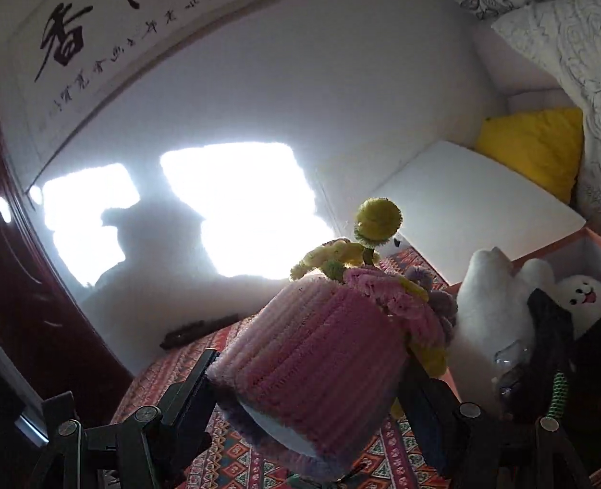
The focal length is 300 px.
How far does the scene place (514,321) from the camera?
263 millimetres

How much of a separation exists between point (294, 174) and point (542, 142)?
0.66 metres

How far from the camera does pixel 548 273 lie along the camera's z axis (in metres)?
0.27

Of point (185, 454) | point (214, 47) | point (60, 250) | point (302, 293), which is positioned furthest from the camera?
point (60, 250)

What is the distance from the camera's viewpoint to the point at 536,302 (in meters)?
0.25

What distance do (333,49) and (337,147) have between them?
29.9cm

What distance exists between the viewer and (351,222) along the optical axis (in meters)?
0.87

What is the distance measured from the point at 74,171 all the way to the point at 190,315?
2.195ft

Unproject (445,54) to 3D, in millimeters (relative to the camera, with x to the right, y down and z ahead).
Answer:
(431, -600, 687)

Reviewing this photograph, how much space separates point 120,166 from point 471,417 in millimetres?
999

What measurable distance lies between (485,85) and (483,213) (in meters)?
0.52

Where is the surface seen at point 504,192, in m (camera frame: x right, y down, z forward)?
(0.448, -0.129, 0.534)

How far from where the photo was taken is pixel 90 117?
0.72 meters

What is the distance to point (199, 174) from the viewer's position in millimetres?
809

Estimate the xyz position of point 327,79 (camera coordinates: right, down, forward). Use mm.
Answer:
(72, -467, 734)

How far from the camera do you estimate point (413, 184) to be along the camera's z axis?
2.436 ft

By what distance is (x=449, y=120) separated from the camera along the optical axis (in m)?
0.76

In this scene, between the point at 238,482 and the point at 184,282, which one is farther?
the point at 184,282

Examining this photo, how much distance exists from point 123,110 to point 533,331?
1.08 metres

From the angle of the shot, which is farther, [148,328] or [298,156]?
[148,328]

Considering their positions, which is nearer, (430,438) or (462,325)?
(430,438)

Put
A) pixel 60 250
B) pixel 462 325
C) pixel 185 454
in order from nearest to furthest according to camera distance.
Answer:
pixel 185 454 → pixel 462 325 → pixel 60 250

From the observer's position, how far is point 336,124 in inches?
30.60
